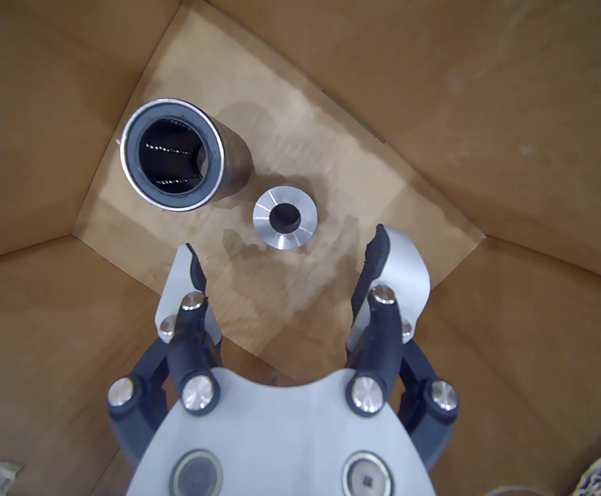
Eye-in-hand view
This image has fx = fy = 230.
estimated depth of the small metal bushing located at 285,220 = 13.5 cm
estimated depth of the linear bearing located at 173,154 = 13.2 cm
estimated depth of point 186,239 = 18.6 cm
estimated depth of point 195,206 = 10.8 cm
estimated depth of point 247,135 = 16.3 cm
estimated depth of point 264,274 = 19.0 cm
